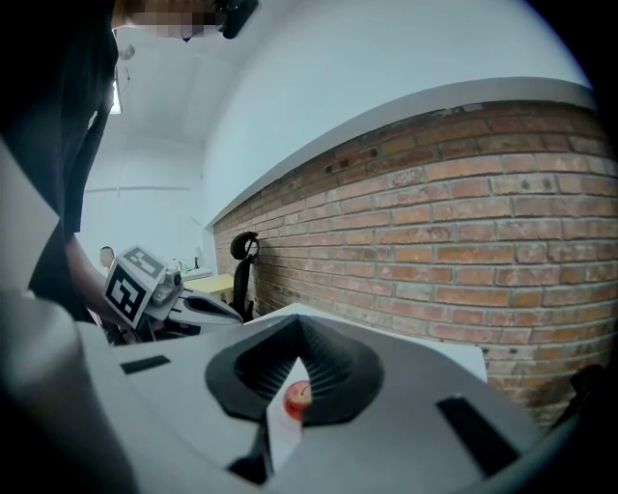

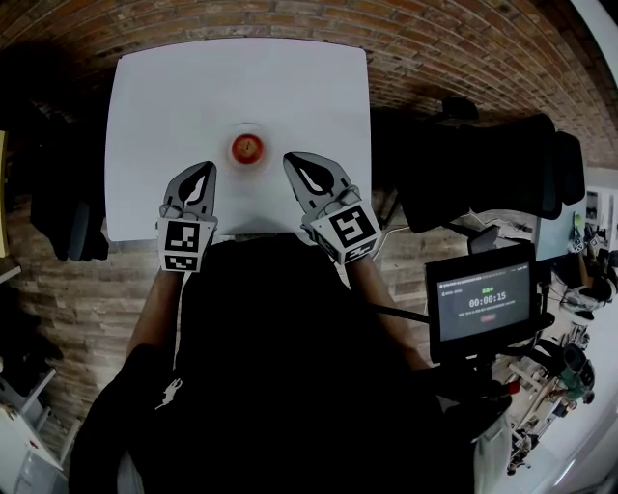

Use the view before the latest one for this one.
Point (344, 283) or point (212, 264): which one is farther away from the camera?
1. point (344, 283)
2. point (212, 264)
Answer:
2
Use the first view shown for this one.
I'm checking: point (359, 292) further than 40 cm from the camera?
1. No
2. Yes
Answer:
2
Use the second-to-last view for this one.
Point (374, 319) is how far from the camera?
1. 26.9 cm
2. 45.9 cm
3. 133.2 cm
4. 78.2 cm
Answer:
2
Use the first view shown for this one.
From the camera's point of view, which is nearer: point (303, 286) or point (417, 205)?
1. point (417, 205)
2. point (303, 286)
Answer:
1
